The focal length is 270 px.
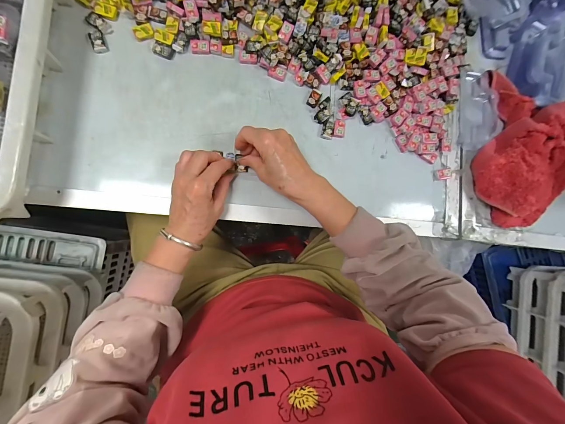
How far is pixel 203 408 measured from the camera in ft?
0.649

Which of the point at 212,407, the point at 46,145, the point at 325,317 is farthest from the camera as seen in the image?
the point at 46,145

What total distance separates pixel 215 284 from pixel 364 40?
453 millimetres

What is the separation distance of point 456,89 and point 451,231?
0.766ft

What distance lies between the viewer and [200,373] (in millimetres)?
225

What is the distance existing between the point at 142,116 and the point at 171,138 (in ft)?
0.166

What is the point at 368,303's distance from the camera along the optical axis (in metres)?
0.350

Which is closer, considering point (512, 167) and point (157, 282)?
point (157, 282)

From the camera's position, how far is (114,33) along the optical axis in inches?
14.99

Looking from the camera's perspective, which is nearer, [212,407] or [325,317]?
[212,407]

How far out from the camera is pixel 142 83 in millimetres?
384

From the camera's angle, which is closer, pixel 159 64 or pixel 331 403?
pixel 331 403

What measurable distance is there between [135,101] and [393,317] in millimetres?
452

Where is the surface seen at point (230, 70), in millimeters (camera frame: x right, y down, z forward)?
(-79, -215, 409)

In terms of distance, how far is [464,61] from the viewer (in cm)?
45.9

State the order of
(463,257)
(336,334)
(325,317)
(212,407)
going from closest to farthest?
(212,407), (336,334), (325,317), (463,257)

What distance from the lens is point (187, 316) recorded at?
40.1 centimetres

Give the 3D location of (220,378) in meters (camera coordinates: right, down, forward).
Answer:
(-0.051, 0.136, 0.220)

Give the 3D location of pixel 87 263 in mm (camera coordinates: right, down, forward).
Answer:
(-411, 107, 565)

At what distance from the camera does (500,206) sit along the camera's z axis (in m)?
0.428

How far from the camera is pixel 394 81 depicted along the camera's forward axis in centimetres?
43.1

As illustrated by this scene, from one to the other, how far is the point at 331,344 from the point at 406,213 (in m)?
0.280

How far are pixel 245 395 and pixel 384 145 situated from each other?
39.7 centimetres
